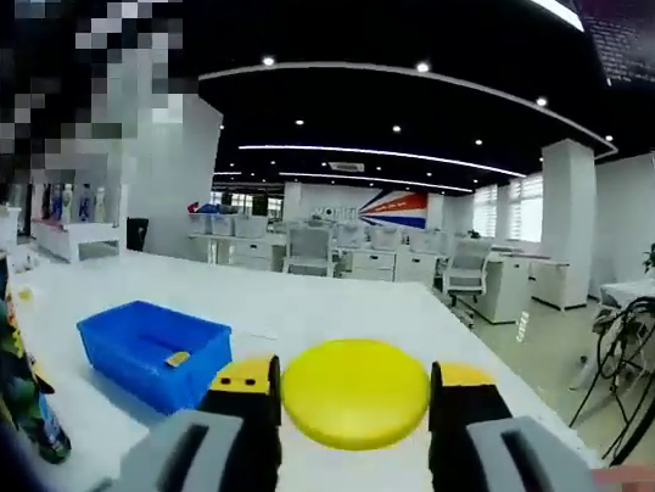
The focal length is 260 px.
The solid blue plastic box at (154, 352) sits 13.9 inches from the camera.
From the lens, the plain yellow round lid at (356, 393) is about 3.3 inches away.
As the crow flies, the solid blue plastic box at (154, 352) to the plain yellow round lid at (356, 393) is 17.4 inches.
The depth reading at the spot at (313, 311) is 27.0 inches.
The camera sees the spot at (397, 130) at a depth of 155.4 inches.
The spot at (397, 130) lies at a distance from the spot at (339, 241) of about 104.2 inches.
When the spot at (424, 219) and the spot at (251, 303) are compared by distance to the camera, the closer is the spot at (251, 303).
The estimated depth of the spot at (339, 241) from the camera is 96.9 inches.
